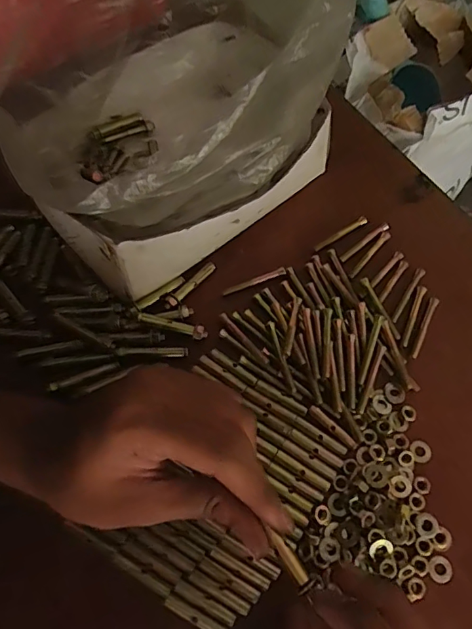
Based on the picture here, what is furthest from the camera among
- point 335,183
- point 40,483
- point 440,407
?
point 335,183

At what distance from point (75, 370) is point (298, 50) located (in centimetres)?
23.2

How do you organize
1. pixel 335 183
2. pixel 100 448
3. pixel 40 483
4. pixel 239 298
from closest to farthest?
pixel 100 448, pixel 40 483, pixel 239 298, pixel 335 183

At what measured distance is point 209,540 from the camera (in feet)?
0.917

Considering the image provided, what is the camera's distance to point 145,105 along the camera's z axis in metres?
0.396

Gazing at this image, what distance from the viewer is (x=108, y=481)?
0.232 meters

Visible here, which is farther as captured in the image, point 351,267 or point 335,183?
point 335,183

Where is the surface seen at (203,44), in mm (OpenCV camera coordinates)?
(-26, -213, 385)

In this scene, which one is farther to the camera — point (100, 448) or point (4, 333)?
point (4, 333)

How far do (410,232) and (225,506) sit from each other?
0.250 meters

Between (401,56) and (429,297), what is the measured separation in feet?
1.243

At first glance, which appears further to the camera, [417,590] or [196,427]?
[417,590]

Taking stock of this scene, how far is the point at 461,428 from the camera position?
0.313 meters

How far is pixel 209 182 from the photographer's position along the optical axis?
27.1 cm

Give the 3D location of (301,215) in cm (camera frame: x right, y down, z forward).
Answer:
(5.3, -8.0, 39.5)

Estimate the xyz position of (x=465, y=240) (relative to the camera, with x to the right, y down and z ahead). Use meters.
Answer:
(0.172, -0.056, 0.367)

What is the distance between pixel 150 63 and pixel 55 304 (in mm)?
196

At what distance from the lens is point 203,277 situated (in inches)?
13.82

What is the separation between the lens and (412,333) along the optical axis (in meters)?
0.339

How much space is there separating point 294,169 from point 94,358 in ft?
0.601

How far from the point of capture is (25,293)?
34.1 cm

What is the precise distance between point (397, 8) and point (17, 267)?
0.557 meters

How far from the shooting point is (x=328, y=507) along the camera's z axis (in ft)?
0.943
